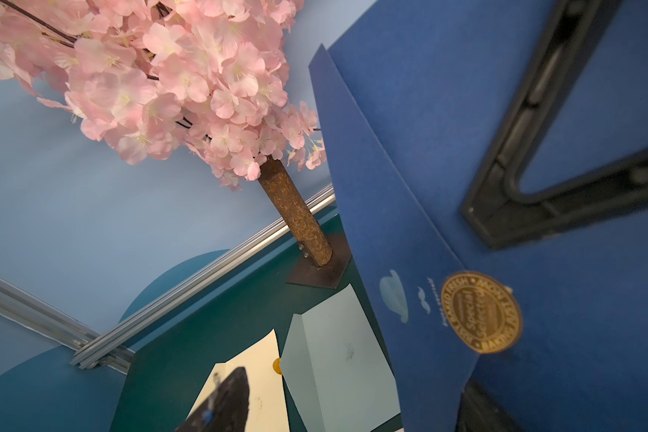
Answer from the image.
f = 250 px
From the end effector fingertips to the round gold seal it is 2 inches.
